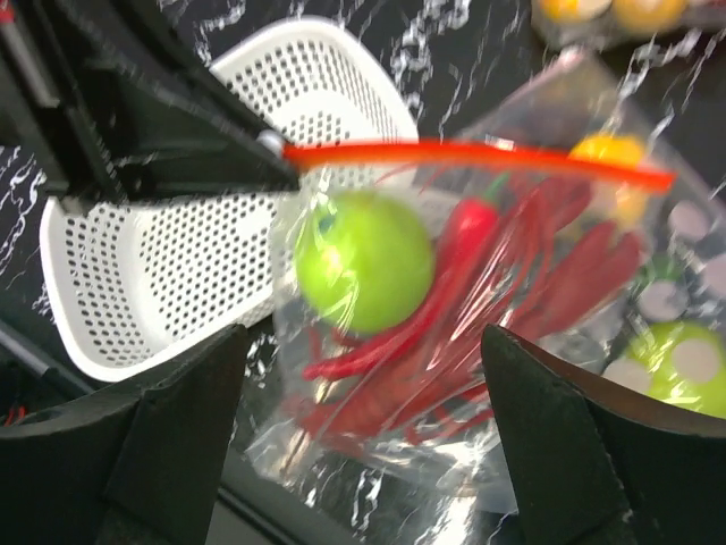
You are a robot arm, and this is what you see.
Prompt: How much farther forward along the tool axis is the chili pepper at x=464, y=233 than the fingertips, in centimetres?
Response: About 9.6 centimetres along the axis.

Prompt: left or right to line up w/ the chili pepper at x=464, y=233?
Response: Right, judging by the image.

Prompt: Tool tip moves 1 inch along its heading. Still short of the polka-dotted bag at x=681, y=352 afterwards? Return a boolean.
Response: True

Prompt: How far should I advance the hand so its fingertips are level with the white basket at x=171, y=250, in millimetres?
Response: Estimated 254 millimetres.

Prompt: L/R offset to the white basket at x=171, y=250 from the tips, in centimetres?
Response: Roughly 21.1 centimetres left for the white basket at x=171, y=250.

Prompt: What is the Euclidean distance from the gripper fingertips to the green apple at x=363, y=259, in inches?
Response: The green apple at x=363, y=259 is 2.9 inches away.

